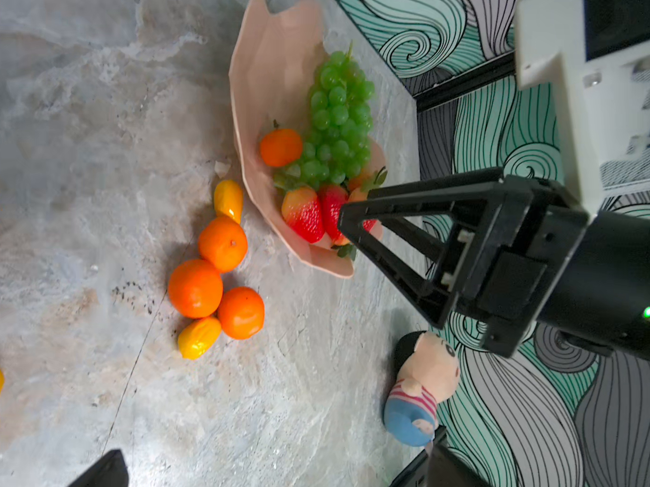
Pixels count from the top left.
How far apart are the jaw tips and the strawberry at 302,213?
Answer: around 0.247 m
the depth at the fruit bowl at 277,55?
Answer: around 0.313 m
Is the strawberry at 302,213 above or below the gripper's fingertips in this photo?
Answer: above
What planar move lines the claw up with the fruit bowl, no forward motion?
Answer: right by 0.004 m, then up by 0.136 m
